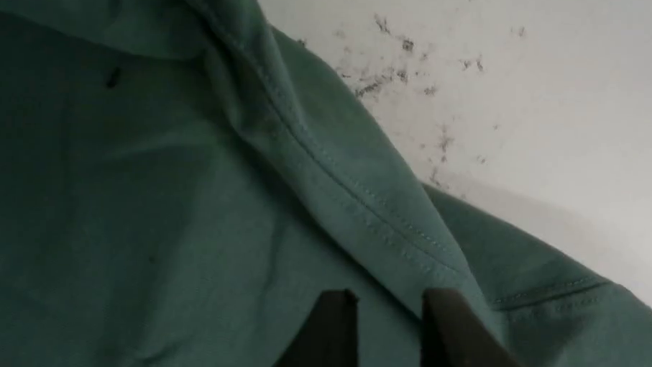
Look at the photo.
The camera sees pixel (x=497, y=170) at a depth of 0.214 metres.
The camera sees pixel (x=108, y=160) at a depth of 0.185 metres.
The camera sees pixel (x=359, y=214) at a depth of 0.169 metres.
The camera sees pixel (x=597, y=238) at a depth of 0.219 metres.
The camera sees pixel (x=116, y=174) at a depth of 0.185 metres.
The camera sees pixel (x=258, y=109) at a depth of 0.165 metres.
